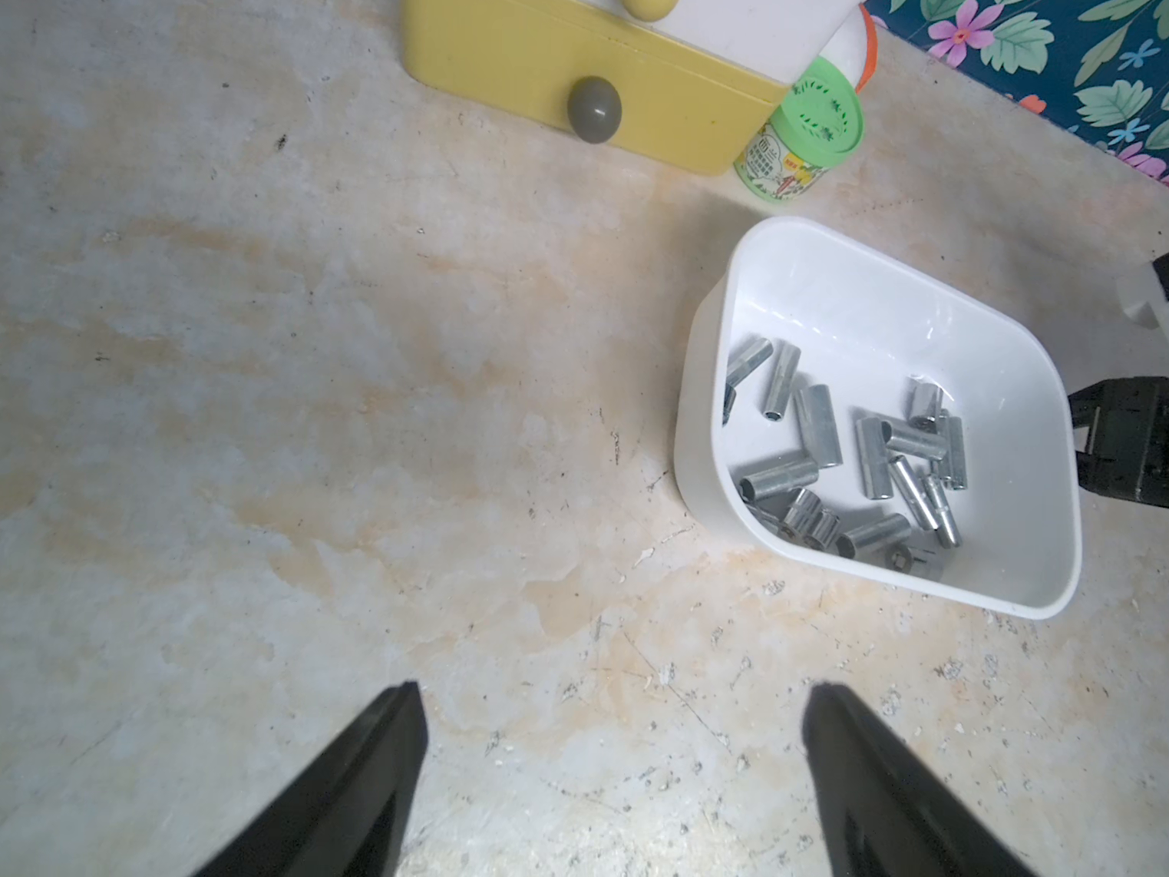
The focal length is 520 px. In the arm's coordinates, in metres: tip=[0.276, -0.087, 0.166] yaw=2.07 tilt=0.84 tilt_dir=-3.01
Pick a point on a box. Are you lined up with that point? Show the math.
Box: pixel (854, 290)
Going straight down, the gripper lands at: (502, 638)
Offset right in the image ~ 0.189 m
Offset up in the image ~ 0.179 m
Image right, in the arm's axes = (cos(yaw), sin(yaw)) = (cos(2.07), sin(2.07)) = (-0.479, 0.878)
Image up, in the arm's axes = (-sin(yaw), cos(yaw)) = (-0.878, -0.479)
Move = offset right * image right + offset up * image up = 0.189 * (-0.479, 0.878) + 0.179 * (-0.878, -0.479) = (-0.248, 0.080) m
New position = tip + move = (0.276, -0.087) + (-0.248, 0.080) = (0.028, -0.007) m
Length of the move = sqrt((-0.248)**2 + 0.080**2) = 0.261 m
Lined up (within 0.02 m)? 0.261 >= 0.02, so no
